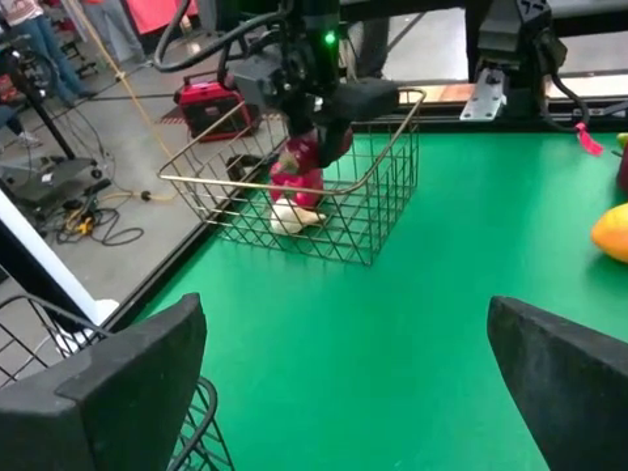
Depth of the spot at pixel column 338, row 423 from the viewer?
34.4 centimetres

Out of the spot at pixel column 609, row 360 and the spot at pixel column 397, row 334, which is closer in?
the spot at pixel column 609, row 360

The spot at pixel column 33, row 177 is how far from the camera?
319.0 centimetres

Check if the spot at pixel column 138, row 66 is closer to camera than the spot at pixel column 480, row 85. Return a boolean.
false

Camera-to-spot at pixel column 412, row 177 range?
57.0 centimetres

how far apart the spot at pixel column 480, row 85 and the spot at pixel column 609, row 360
73.3 centimetres

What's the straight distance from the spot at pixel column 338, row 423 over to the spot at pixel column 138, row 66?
573.3 centimetres

